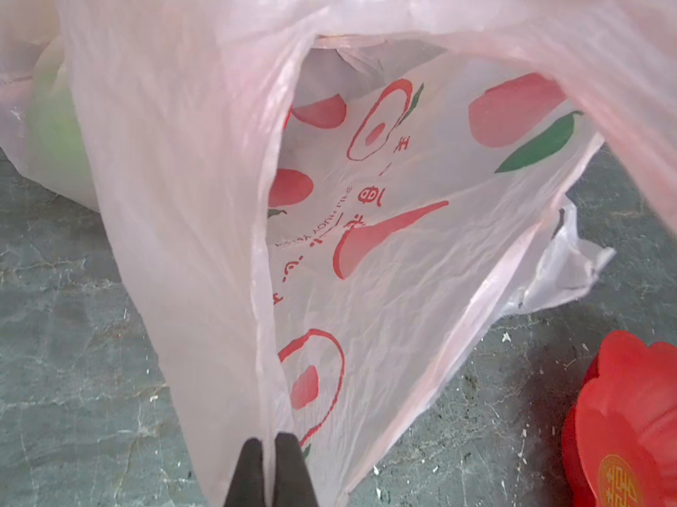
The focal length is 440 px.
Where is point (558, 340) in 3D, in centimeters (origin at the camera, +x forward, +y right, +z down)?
(47.3, 20.6, 7.5)

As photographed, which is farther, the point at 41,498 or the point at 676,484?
the point at 676,484

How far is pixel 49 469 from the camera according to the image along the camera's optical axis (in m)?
0.215

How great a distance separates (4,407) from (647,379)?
0.531 m

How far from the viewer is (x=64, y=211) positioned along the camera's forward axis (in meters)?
0.248

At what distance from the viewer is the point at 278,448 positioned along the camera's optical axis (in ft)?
0.290

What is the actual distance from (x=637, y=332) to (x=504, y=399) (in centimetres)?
23.8

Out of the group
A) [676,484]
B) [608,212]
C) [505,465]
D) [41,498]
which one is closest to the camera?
[41,498]

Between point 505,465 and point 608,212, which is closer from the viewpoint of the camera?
point 505,465

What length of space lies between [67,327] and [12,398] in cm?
4.1

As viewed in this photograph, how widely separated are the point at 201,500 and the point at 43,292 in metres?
0.143

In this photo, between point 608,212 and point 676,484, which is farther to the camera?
point 608,212

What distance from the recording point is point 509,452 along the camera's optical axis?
0.394m

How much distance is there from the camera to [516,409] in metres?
0.414

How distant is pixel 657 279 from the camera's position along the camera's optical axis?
2.020 feet

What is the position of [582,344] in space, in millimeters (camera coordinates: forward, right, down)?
(492, 236, 81)

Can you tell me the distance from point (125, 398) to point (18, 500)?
0.209ft

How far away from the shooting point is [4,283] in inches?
8.73

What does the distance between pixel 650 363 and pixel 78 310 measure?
0.496m

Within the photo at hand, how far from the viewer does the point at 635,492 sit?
462 mm

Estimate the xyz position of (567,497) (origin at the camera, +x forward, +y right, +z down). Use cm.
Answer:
(41.4, 18.2, 18.5)

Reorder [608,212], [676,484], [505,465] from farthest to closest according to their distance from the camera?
1. [608,212]
2. [676,484]
3. [505,465]

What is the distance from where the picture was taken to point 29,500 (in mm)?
208
